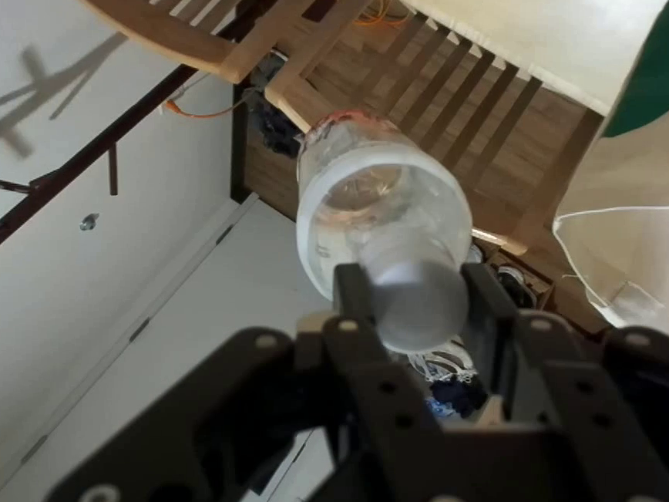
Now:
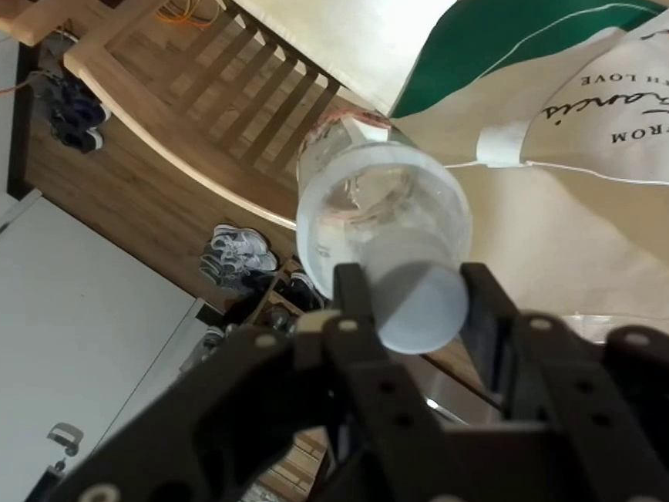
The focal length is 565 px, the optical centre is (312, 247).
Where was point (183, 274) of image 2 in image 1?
hidden
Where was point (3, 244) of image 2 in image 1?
[229, 244]
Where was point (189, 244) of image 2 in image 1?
hidden
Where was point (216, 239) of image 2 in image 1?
hidden
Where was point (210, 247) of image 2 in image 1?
hidden
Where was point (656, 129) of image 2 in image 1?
out of view
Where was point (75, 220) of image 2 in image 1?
[288, 220]
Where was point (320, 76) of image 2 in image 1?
[520, 72]
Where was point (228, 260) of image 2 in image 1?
hidden
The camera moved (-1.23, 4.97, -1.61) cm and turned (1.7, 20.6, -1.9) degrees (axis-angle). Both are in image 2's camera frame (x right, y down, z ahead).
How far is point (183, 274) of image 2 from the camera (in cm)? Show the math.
Match in image 1: hidden, so can't triangulate
Depth by eye ≈ 260.2 cm
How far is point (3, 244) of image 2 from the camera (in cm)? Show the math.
Match in image 1: (229, 244)
Lens distortion: small
Corrected for the turn = (229, 244) rotated by (-1.7, -20.6, 1.9) degrees = (-1, 255)
Disparity in y = 255 − 244 = 11 px
Pixels from centre = 255 − 247 = 8 px
Depth = (focal length × move down − pixels from centre × move ahead) ÷ disparity = (565 × 4.97 − 8 × (-1.61)) ÷ 11 = (2808.05 − (-12.88)) ÷ 11 = 2820.93 ÷ 11 = 256.4 cm
